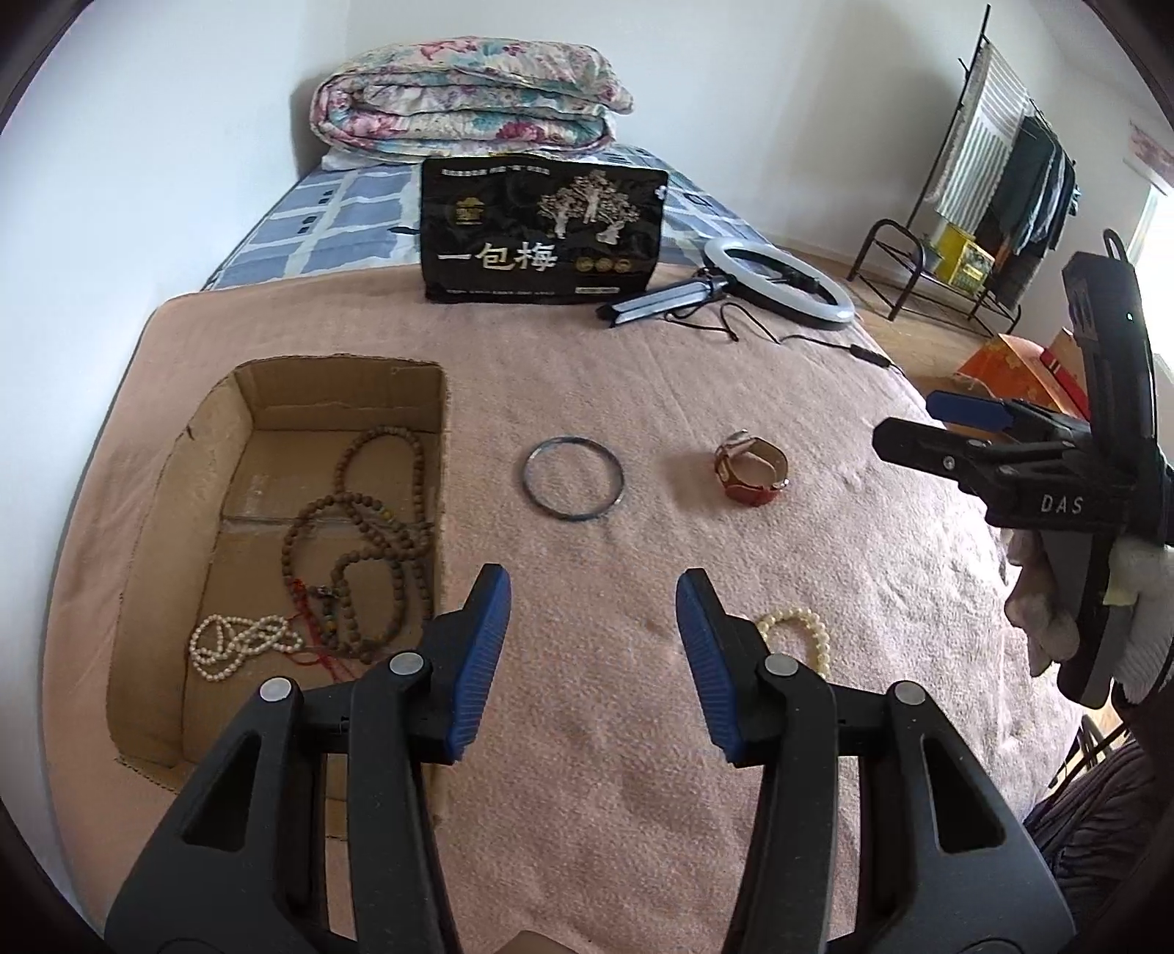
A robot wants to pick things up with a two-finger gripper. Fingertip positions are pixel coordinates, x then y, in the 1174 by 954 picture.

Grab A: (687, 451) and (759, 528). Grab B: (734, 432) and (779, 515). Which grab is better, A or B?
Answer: B

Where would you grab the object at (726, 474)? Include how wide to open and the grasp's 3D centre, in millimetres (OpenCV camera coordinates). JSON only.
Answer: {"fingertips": [[706, 443], [790, 501]], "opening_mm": 81, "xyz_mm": [123, 7, 336]}

